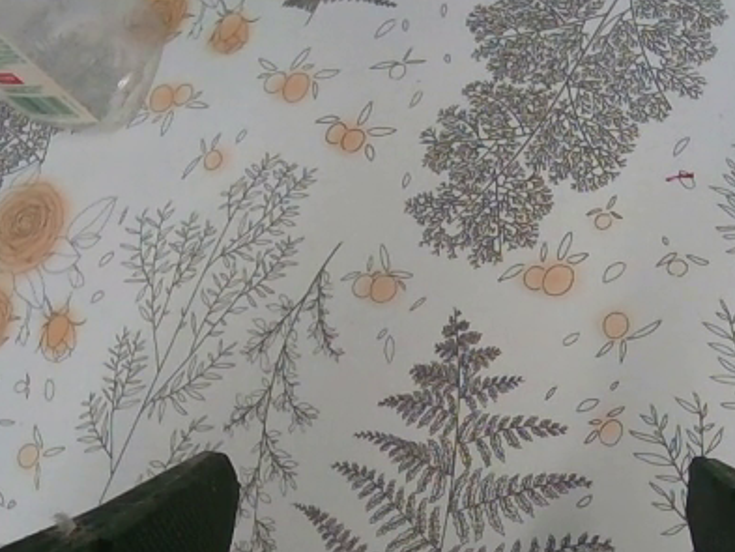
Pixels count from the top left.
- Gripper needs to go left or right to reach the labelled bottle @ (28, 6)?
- Left
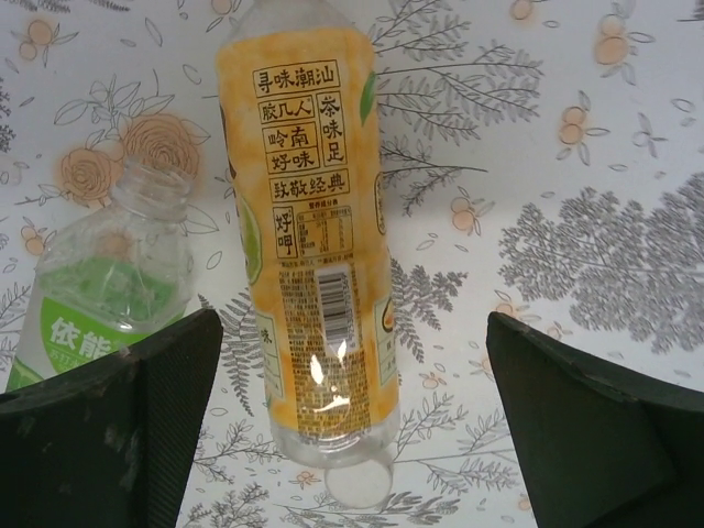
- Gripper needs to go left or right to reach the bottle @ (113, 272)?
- Left
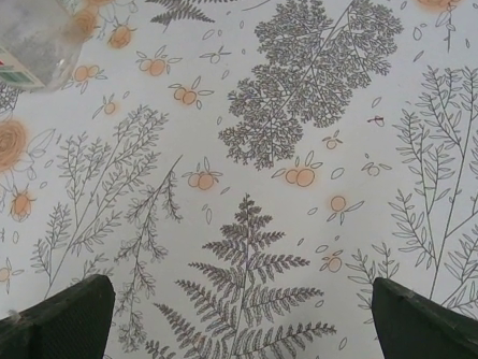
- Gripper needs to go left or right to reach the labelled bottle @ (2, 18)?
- Left
